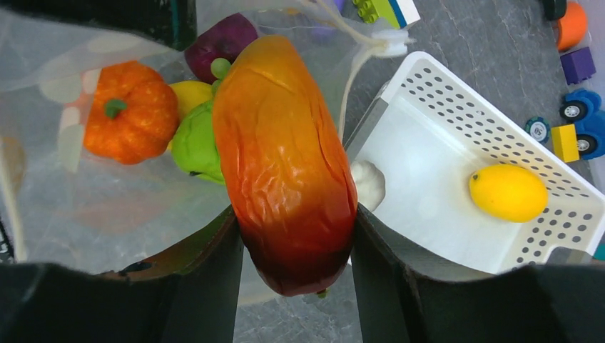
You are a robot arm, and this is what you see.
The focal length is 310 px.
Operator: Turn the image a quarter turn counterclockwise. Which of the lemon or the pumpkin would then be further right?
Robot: The lemon.
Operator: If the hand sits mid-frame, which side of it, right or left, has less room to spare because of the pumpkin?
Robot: Left.
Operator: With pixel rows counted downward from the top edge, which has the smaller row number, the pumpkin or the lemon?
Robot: The pumpkin.
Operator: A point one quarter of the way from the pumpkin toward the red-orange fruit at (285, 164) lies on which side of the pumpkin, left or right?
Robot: Right.
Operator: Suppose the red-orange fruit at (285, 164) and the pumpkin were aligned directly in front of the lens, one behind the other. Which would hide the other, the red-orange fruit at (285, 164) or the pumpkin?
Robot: The red-orange fruit.
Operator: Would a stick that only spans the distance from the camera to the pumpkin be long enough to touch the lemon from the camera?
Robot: No.
